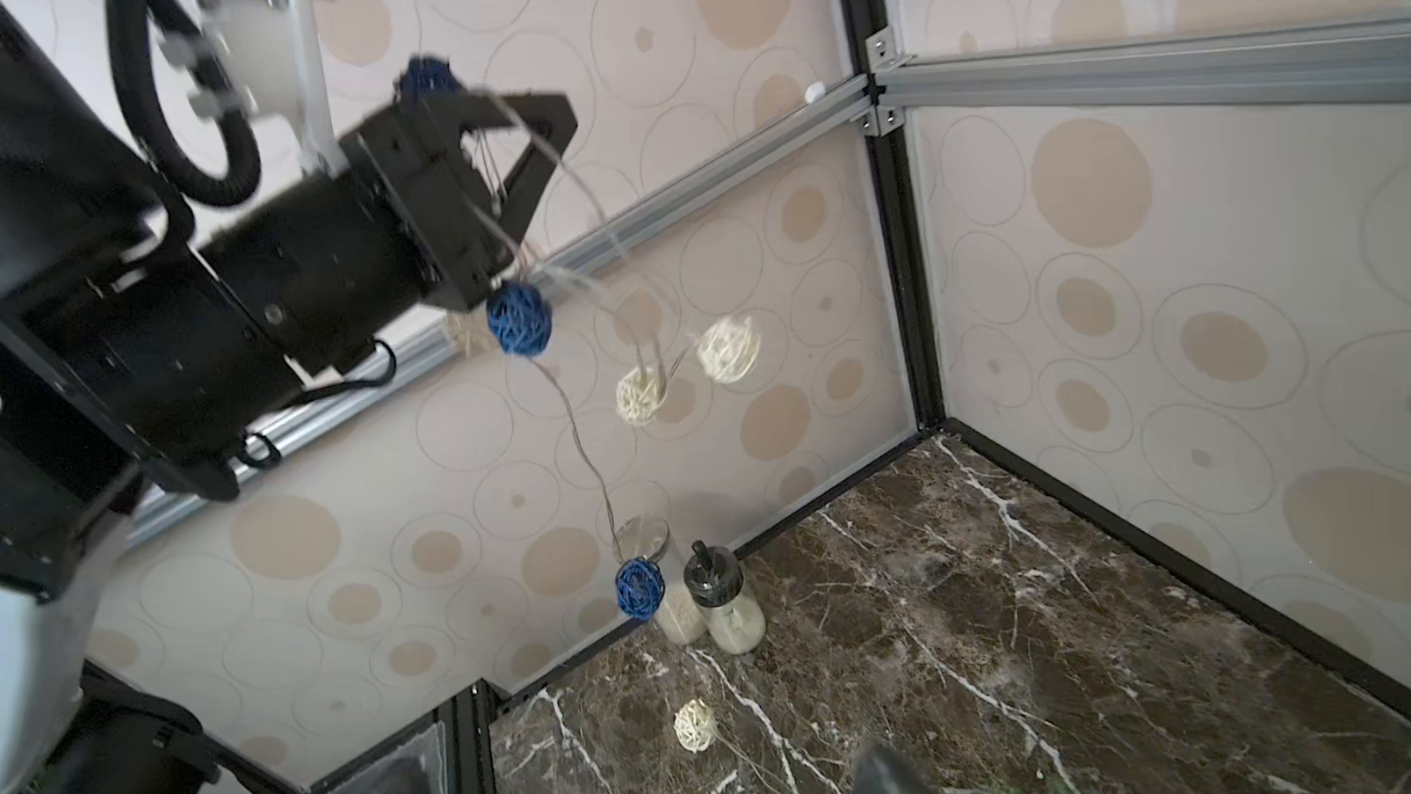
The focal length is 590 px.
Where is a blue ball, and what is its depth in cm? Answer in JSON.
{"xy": [517, 311], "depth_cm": 22.2}
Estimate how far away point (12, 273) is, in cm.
16.3
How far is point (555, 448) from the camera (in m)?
0.704
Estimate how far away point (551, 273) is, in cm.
58.9
